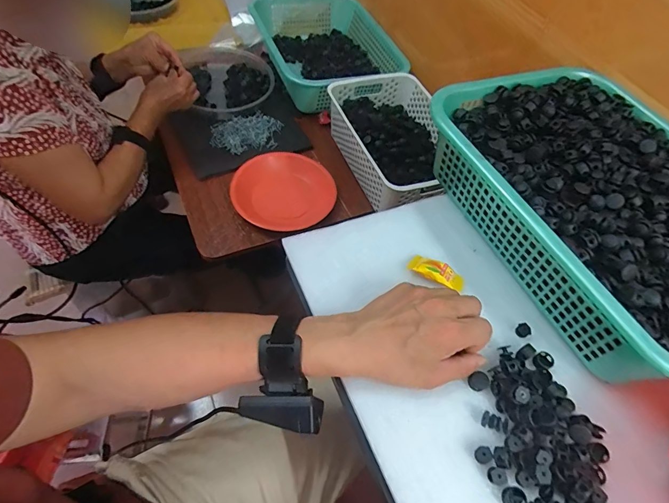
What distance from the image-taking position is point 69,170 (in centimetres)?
58.1

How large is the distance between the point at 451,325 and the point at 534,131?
0.290m

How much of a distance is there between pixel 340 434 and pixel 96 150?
651mm

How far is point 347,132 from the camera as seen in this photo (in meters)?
0.758

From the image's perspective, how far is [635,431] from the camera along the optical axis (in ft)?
1.114

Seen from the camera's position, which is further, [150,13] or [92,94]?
[150,13]

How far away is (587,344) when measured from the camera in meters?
0.349

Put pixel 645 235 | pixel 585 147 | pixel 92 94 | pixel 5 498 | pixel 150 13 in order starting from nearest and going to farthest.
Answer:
1. pixel 5 498
2. pixel 645 235
3. pixel 585 147
4. pixel 92 94
5. pixel 150 13

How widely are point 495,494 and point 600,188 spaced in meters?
0.323

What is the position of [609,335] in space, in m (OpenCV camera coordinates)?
(0.236, 0.072, 0.319)

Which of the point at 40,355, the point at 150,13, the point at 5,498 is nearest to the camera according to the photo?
the point at 5,498

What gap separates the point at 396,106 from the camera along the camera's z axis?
89.4 centimetres

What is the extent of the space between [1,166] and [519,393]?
742 millimetres

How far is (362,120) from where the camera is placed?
775mm

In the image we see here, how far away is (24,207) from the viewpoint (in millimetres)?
667

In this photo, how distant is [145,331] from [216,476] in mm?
217

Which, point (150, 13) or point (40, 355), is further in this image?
point (150, 13)

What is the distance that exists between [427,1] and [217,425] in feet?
3.953

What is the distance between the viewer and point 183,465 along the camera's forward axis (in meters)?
0.431

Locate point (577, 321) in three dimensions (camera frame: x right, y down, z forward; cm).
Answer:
(22.9, 6.6, 35.1)

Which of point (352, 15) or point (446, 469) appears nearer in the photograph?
point (446, 469)

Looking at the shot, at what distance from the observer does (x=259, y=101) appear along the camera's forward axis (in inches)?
34.28

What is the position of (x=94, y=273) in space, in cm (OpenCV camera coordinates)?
(-50.6, 4.6, 81.0)
